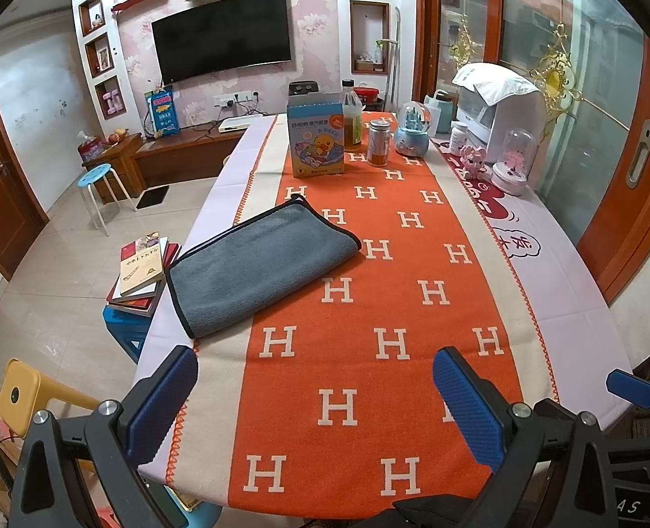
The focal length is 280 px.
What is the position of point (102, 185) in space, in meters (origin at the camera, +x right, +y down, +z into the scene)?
(-2.011, -0.730, 1.894)

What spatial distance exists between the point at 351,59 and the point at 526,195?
70.74 inches

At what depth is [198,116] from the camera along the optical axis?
2.077m

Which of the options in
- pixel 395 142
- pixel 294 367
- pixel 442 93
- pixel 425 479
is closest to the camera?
pixel 425 479

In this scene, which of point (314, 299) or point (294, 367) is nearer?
point (294, 367)

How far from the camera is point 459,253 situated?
0.471 meters

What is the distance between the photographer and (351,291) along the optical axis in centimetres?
42.0

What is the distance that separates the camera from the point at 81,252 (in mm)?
1617

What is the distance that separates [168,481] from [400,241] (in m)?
0.515

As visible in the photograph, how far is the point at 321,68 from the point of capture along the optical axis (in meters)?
1.854

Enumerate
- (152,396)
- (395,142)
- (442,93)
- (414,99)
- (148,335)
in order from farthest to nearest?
(414,99) > (442,93) > (395,142) > (148,335) > (152,396)

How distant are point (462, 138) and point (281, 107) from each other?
1847 mm

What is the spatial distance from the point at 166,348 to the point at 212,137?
199.9 centimetres

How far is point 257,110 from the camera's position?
2093 mm

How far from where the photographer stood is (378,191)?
1.971 feet

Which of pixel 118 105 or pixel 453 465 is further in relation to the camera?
pixel 118 105

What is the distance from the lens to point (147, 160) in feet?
6.420

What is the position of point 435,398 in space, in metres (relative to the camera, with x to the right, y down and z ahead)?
(0.139, 0.166, 0.302)

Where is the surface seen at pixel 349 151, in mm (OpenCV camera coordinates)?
(71, -312, 739)

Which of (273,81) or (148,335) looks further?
(273,81)

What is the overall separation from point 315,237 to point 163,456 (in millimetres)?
409

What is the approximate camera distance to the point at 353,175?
0.648 metres

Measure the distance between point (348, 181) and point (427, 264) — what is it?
284mm
